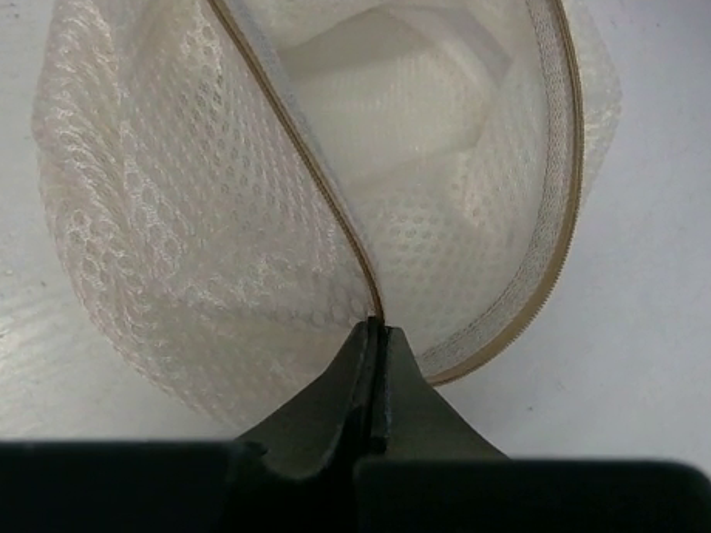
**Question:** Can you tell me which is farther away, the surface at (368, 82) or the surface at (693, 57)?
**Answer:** surface at (693, 57)

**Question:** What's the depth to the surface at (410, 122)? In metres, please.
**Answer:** 0.211

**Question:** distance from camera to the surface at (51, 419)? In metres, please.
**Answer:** 0.171

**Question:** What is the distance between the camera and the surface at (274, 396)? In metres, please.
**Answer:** 0.177

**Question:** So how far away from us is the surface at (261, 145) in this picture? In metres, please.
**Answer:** 0.169

